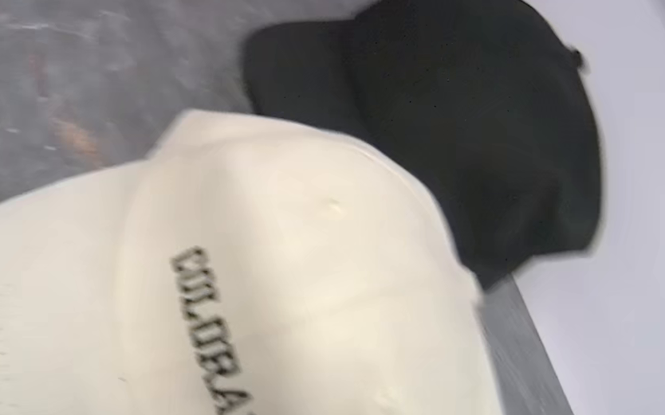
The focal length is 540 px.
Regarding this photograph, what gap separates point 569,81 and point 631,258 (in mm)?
179

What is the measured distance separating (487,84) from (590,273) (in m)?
0.221

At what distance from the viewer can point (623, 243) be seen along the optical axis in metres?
0.478

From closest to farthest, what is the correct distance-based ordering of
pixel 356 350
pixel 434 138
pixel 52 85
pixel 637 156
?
pixel 356 350 → pixel 52 85 → pixel 434 138 → pixel 637 156

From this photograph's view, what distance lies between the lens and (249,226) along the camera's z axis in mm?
191

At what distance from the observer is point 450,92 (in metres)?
0.344

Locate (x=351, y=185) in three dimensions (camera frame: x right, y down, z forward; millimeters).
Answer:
(5, -7, 206)

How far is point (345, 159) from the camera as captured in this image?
213 mm

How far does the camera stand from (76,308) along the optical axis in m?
0.199

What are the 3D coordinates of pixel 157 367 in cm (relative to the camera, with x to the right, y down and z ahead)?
(-6.6, 5.6, 19.0)

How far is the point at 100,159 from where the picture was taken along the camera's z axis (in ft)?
0.831

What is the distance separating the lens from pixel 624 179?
479mm

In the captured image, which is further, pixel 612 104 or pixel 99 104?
pixel 612 104

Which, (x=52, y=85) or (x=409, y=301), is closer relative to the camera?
(x=409, y=301)

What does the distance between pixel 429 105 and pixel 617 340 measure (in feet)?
0.850

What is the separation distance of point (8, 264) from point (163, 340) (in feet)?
0.232

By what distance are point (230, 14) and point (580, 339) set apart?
36.8 cm

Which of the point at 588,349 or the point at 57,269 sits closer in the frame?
the point at 57,269

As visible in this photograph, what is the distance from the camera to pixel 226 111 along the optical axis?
1.095 feet

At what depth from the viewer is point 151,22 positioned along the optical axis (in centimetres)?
31.8

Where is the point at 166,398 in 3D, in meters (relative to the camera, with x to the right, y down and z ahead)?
(-0.062, 0.067, 0.188)

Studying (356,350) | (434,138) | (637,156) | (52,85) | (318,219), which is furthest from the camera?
(637,156)

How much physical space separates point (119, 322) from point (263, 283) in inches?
2.73
